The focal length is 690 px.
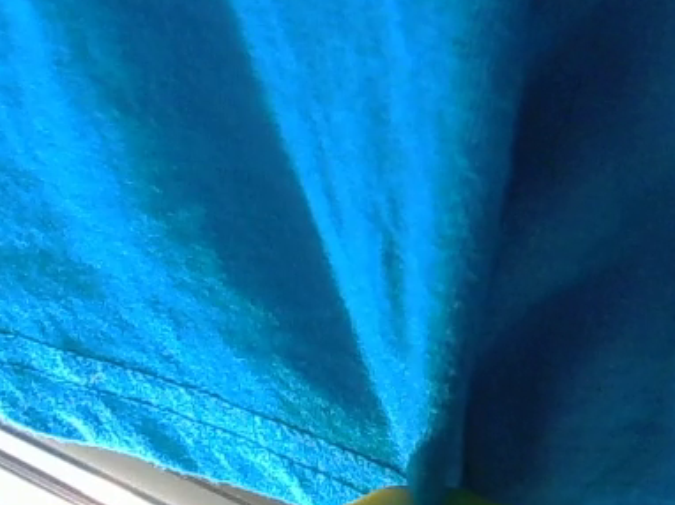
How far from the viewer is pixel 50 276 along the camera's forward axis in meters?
0.13

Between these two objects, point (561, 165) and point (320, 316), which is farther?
point (320, 316)

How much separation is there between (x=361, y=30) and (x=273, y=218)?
0.03 m

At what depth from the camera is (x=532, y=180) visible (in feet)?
0.27

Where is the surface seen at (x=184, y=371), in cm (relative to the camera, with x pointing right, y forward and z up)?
(-2.6, 12.2, -2.0)

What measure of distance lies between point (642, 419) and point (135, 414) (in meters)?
0.09

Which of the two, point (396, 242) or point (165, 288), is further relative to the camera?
point (165, 288)

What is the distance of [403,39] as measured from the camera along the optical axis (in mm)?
79

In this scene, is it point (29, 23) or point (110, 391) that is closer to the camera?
point (29, 23)

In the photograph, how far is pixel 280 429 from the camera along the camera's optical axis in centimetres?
11.5

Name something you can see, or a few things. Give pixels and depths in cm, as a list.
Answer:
- t-shirt (290, 105): 9.5 cm

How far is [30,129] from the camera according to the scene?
0.392 ft

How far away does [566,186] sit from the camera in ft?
0.27

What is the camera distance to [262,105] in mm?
99

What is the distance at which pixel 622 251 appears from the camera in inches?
3.17

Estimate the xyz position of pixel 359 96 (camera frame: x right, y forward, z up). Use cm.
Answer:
(0.3, 8.6, 1.9)

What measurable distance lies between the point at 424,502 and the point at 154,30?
75 mm

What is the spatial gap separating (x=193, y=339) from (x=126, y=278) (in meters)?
0.02
